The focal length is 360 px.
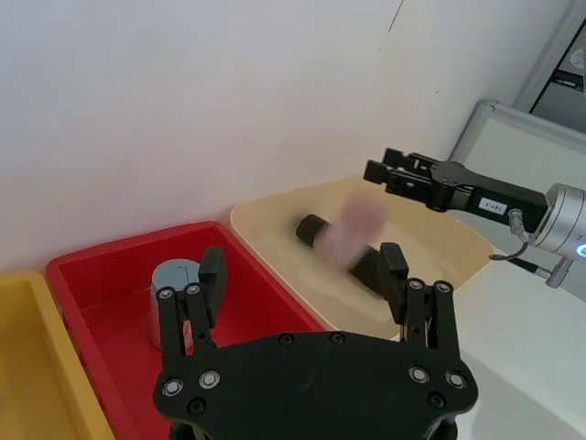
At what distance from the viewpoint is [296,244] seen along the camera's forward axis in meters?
0.576

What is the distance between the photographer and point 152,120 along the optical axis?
1.085 ft

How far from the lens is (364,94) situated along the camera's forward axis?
0.513 m

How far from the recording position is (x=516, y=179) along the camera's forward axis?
78.6 cm

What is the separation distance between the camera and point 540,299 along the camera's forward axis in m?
0.611

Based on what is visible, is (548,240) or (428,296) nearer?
(428,296)

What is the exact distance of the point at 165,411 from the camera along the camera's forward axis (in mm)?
95

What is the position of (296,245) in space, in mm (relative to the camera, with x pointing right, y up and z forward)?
(6, -39, 576)

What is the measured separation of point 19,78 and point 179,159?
150 mm

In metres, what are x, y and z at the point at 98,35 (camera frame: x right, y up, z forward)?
(-0.144, 0.138, 0.265)

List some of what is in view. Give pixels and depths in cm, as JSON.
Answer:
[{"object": "small white label", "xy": [493, 205], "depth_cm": 31.5}]

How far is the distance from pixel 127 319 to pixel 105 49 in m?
0.255

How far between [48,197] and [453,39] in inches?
23.70

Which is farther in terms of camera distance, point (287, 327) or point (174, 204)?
point (174, 204)

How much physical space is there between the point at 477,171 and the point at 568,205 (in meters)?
0.576

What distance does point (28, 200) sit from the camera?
0.294m

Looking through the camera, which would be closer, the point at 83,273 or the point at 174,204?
the point at 83,273

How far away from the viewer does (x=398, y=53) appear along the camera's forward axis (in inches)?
19.97
